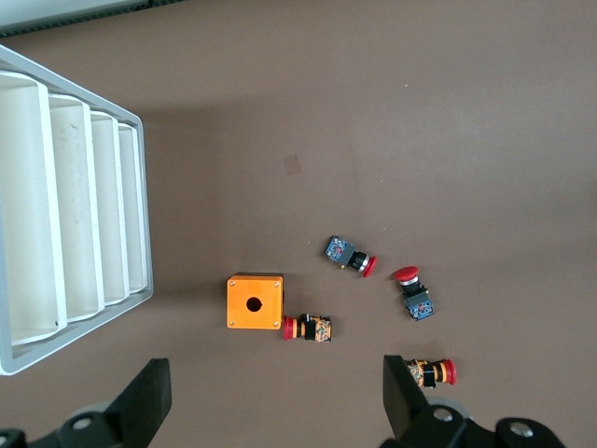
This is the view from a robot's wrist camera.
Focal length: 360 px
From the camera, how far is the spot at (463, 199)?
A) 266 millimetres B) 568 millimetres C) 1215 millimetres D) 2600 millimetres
B) 568 millimetres
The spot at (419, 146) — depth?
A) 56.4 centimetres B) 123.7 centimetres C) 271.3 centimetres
A) 56.4 centimetres
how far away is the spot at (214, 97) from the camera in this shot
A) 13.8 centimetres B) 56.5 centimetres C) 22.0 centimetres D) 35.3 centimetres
B) 56.5 centimetres
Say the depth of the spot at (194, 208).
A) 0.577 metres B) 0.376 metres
A) 0.577 metres
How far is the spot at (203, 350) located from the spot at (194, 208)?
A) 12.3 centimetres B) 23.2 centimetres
B) 23.2 centimetres
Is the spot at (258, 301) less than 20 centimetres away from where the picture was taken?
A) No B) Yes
A) No
